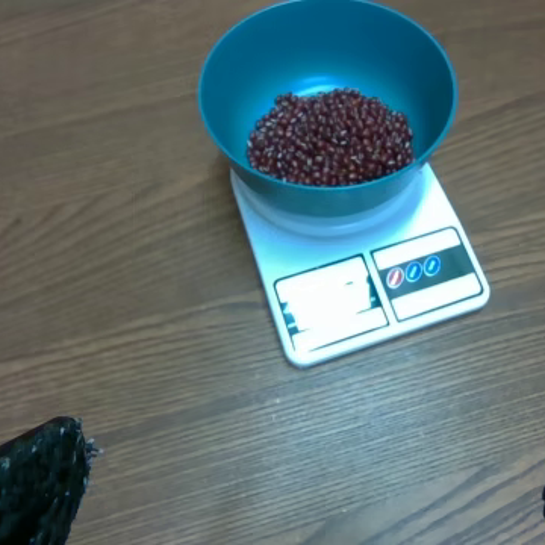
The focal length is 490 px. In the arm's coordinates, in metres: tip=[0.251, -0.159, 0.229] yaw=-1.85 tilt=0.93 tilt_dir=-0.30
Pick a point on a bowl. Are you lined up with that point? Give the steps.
Bowl: at (326, 103)
Going straight down, the gripper lands at: (317, 499)
Offset right in the image ≈ 0.002 m
Offset up in the image ≈ 0.279 m
Image right, in the arm's axes = (cos(yaw), sin(yaw)) = (cos(-1.85), sin(-1.85)) = (-0.276, -0.961)
Image up, in the arm's axes = (-sin(yaw), cos(yaw)) = (0.961, -0.276)
Move = offset right × image right + offset up × image up = 0.002 × (-0.276, -0.961) + 0.279 × (0.961, -0.276) = (0.268, -0.079) m
Goal = tip + move = (0.251, -0.159) + (0.268, -0.079) = (0.519, -0.238) m
Distance to move = √(0.268² + (-0.079)²) = 0.279 m
Lined up (within 0.02 m)? 0.279 ≥ 0.02, so no
